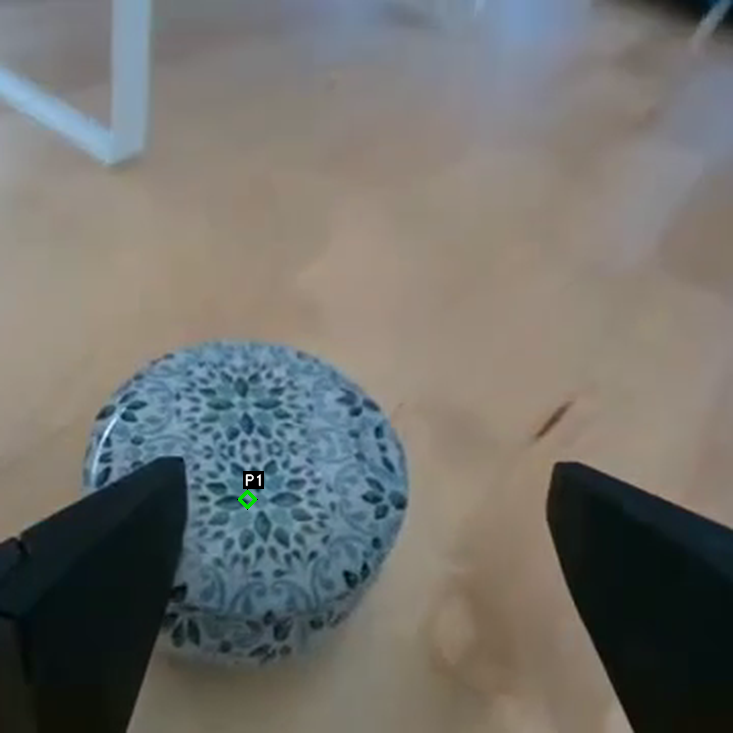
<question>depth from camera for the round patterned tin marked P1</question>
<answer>~117 millimetres</answer>
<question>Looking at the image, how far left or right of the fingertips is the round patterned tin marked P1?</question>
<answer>left by 20 millimetres</answer>
